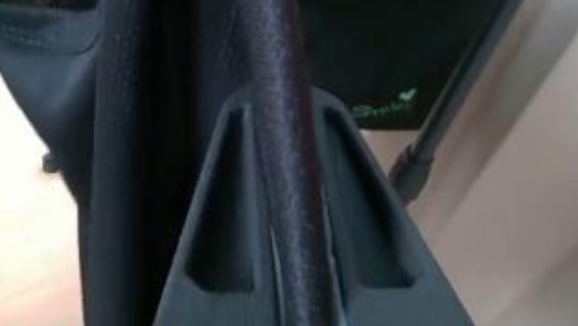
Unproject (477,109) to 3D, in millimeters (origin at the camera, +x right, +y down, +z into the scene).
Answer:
(248, -72, 805)

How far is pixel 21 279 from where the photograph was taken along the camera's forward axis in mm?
1195

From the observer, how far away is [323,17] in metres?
0.71

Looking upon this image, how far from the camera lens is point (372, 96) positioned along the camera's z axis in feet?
2.58

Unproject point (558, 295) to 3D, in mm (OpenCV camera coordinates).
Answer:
(349, 171, 812)

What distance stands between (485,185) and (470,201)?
0.148ft

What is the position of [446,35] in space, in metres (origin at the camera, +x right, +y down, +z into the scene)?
(0.188, -0.153, 0.725)

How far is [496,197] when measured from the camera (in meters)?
0.84

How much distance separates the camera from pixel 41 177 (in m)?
1.34

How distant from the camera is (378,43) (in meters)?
0.73

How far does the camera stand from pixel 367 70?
757mm

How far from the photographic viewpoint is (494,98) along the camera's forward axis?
0.77 metres

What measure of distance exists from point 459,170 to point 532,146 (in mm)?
131

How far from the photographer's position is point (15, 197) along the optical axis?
129.9 cm
